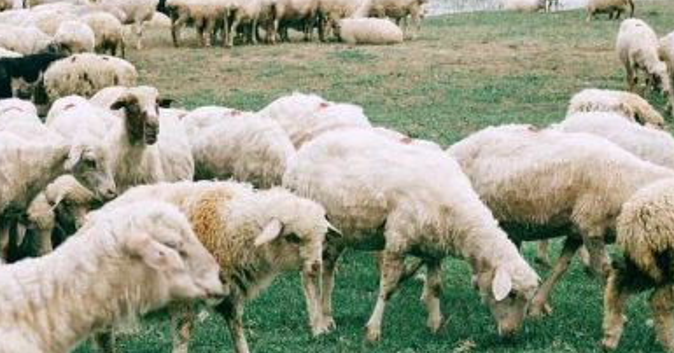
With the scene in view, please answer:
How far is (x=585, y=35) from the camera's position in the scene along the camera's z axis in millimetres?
31161

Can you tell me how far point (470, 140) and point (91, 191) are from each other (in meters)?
3.90

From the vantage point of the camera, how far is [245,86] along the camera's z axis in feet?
77.3

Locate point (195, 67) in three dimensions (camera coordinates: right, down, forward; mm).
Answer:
(-3477, -2681, 26960)

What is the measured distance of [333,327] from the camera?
32.5 ft

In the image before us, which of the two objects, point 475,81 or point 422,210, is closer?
point 422,210

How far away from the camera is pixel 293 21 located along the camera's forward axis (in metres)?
33.3

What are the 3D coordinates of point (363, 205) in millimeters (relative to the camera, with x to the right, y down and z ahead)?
(236, 262, 10160)

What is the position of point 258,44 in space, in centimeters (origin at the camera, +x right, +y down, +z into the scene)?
(-230, -386, 3220)

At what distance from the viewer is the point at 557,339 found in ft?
30.5

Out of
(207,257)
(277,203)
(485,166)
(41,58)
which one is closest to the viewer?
(207,257)

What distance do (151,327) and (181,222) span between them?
290 cm

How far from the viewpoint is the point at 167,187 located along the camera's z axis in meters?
9.68

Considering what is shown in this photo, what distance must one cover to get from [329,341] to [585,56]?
19.0 m

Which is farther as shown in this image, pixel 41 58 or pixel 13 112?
pixel 41 58

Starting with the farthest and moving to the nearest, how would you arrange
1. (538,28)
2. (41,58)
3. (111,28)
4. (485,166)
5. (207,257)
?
1. (538,28)
2. (111,28)
3. (41,58)
4. (485,166)
5. (207,257)

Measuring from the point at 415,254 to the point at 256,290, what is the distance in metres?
1.68

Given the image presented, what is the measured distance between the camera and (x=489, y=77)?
24.2 meters

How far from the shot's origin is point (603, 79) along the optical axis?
24003 mm

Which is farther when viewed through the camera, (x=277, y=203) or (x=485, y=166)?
(x=485, y=166)

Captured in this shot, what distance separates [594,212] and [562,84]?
13.1 m

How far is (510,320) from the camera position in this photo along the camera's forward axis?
935 centimetres

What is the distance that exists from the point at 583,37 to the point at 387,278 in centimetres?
2230
